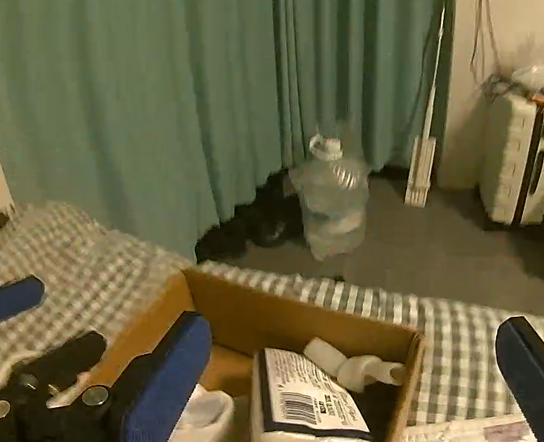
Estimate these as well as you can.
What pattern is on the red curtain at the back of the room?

The curtain is green and plain.

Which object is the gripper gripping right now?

The gripper does not appear to be gripping anything.

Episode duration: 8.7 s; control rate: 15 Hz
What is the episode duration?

The episode duration is 8.7 s.

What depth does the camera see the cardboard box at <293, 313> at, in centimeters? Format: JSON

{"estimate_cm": 31}

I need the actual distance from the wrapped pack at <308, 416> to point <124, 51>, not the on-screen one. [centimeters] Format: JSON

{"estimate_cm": 109}

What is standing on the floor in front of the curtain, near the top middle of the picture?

It is a large clear plastic bottle.

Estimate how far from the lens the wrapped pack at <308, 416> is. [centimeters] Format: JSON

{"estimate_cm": 23}

